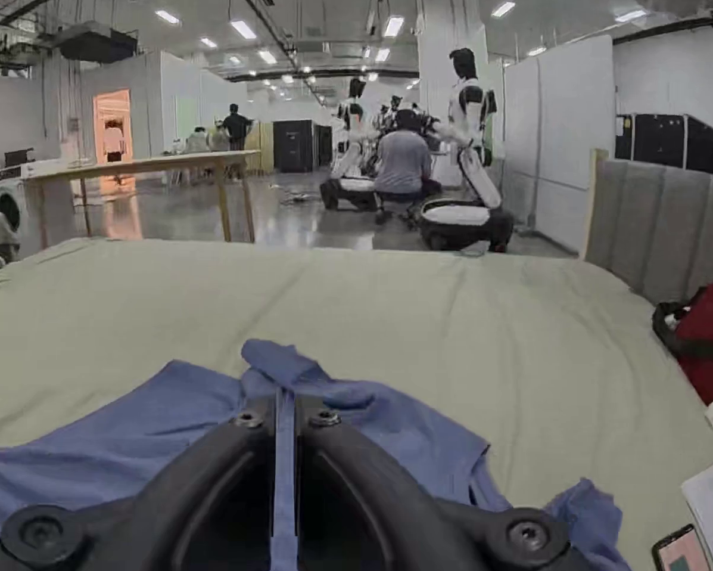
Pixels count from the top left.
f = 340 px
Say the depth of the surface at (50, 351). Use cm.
41cm
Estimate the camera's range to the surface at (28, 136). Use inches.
166in
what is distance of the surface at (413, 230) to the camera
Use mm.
3139mm
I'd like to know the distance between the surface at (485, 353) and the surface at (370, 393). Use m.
0.24m
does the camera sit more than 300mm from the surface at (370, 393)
yes
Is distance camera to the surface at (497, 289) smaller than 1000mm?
yes
